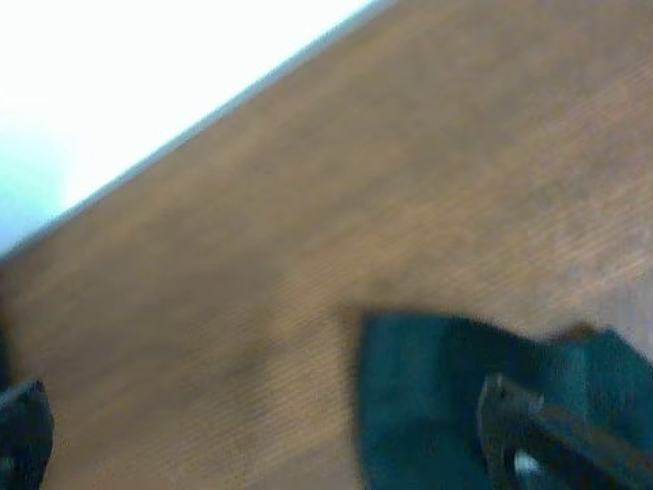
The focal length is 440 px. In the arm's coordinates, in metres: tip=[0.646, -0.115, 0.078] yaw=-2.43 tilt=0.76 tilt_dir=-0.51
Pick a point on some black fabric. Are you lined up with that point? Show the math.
Black fabric: pixel (431, 354)
Spot straight below the gripper: (328, 383)
Gap right in the picture ≈ 0.038 m
Gap up in the picture ≈ 0.011 m
Picture right, in the arm's axes = (cos(yaw), sin(yaw)) = (cos(-2.43), sin(-2.43)) = (-0.757, -0.653)
Picture up, in the arm's axes = (-sin(yaw), cos(yaw)) = (0.653, -0.757)
Move = gap right × picture right + gap up × picture up = 0.038 × (-0.757, -0.653) + 0.011 × (0.653, -0.757) = (-0.022, -0.033) m
New position = tip + move = (0.646, -0.115) + (-0.022, -0.033) = (0.624, -0.148) m
Distance to move = √((-0.022)² + (-0.033)²) = 0.040 m
Lined up (within 0.02 m)? 0.040 ≥ 0.02, so no
